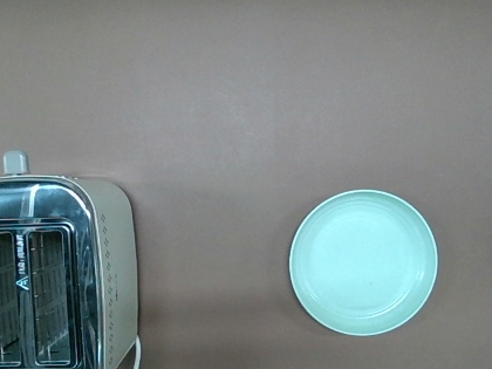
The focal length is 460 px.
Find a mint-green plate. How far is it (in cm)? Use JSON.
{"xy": [363, 255], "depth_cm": 62.5}
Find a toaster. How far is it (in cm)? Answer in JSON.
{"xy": [46, 273], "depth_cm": 48.7}
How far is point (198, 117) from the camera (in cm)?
62.5
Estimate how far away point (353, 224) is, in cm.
62.2
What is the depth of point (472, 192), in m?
0.620
